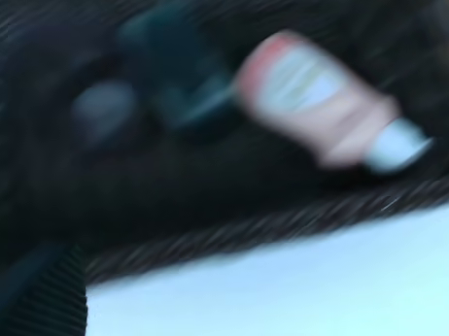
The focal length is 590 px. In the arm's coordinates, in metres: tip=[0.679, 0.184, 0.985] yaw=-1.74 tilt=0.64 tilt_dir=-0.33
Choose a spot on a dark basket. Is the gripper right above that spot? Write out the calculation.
Dark basket: at (267, 219)
Going straight down, the gripper lands at: (230, 247)
Offset right in the image ≈ 0.017 m
Offset up in the image ≈ 0.012 m
Image right, in the arm's axes = (cos(yaw), sin(yaw)) = (cos(-1.74), sin(-1.74)) = (-0.168, -0.986)
Image up, in the arm's axes = (-sin(yaw), cos(yaw)) = (0.986, -0.168)
Move = offset right * image right + offset up * image up = 0.017 * (-0.168, -0.986) + 0.012 * (0.986, -0.168) = (0.009, -0.019) m
Goal = tip + move = (0.679, 0.184) + (0.009, -0.019) = (0.688, 0.165) m
Distance to move = sqrt(0.009^2 + (-0.019)^2) = 0.021 m
Lined up (within 0.02 m)? 0.021 >= 0.02, so no
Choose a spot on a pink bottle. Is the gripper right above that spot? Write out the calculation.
Pink bottle: at (320, 103)
Going straight down, the gripper lands at: (230, 247)
Offset right in the image ≈ 0.053 m
Offset up in the image ≈ 0.079 m
Image right, in the arm's axes = (cos(yaw), sin(yaw)) = (cos(-1.74), sin(-1.74)) = (-0.168, -0.986)
Image up, in the arm's axes = (-sin(yaw), cos(yaw)) = (0.986, -0.168)
Move = offset right * image right + offset up * image up = 0.053 * (-0.168, -0.986) + 0.079 * (0.986, -0.168) = (0.069, -0.066) m
Goal = tip + move = (0.679, 0.184) + (0.069, -0.066) = (0.748, 0.118) m
Distance to move = sqrt(0.069^2 + (-0.066)^2) = 0.095 m
Lined up (within 0.02 m)? 0.095 >= 0.02, so no
